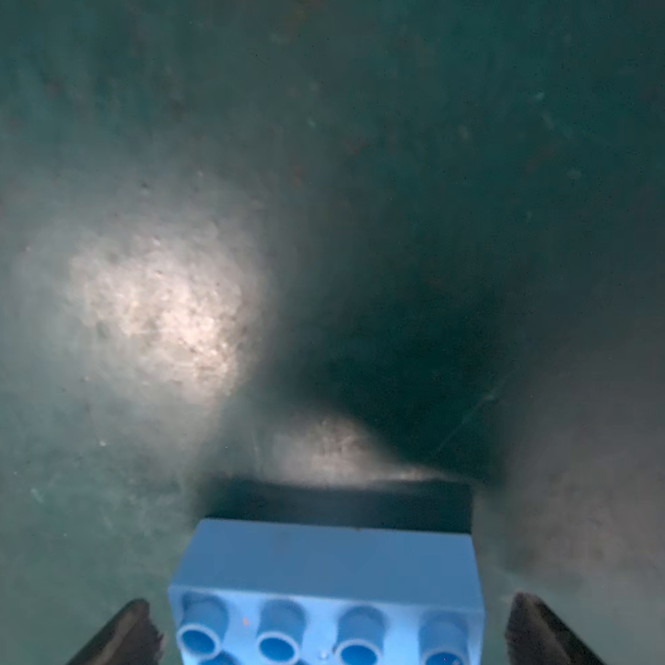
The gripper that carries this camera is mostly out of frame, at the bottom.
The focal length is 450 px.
Query: In 3D, how far are the fingertips from the light blue brick?
Result: 1.0 centimeters
